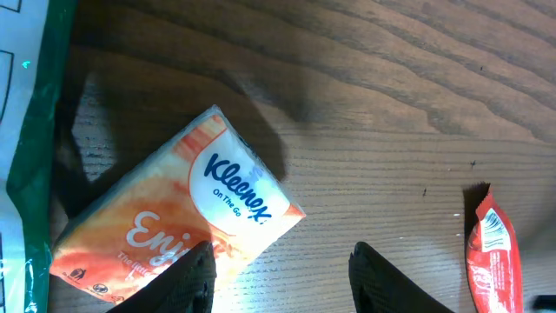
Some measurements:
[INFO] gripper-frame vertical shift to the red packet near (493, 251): down: 7 cm
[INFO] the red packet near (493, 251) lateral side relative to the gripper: right
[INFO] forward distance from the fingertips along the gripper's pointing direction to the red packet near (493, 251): 7 cm
